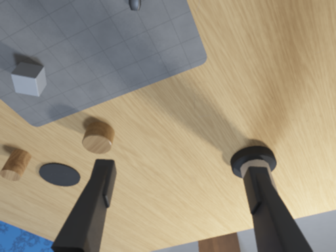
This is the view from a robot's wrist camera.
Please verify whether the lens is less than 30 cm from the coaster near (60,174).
No

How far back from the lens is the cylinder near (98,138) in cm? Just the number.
41.6

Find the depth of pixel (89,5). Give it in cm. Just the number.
29.7

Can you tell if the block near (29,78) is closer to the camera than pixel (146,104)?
Yes

